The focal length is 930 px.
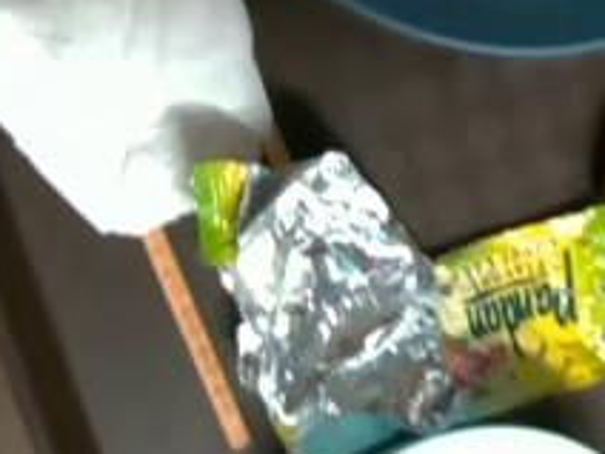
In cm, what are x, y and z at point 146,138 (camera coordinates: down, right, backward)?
(-2.4, -4.3, -26.9)

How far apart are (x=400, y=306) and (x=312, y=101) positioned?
2.73 inches

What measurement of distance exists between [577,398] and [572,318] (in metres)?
0.03

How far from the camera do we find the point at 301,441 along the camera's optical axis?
0.28 meters

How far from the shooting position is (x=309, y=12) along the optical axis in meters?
0.29

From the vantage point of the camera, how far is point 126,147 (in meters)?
0.27

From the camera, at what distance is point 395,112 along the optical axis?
11.64 inches

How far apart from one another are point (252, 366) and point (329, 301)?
0.03 metres

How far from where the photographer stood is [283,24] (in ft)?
0.96

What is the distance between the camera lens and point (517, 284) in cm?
29.5

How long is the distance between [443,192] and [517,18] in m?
0.06

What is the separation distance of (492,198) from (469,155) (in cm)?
1.6

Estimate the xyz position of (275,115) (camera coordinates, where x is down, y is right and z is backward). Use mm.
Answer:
(-34, -8, -291)

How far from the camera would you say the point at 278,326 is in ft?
0.87

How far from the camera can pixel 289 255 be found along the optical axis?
0.843ft

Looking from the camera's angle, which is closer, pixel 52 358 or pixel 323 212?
pixel 323 212

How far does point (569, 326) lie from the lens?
297mm

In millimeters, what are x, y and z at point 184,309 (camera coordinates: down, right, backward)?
(25, -35, -282)

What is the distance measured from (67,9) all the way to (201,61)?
0.04 metres
